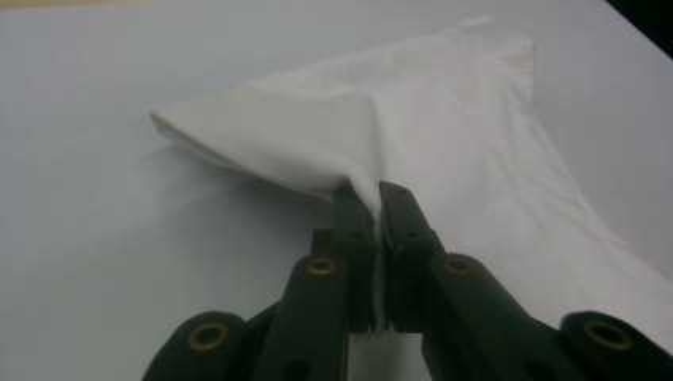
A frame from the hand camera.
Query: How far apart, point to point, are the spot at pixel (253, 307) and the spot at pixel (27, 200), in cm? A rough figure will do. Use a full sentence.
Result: The distance separating the spot at pixel (253, 307) and the spot at pixel (27, 200) is roughly 9 centimeters.
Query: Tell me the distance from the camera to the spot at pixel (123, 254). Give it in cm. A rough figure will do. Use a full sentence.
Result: The distance from the camera to the spot at pixel (123, 254) is 12 centimeters.
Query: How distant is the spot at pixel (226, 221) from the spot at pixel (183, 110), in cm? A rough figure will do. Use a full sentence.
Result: The spot at pixel (183, 110) and the spot at pixel (226, 221) sit about 5 centimeters from each other.
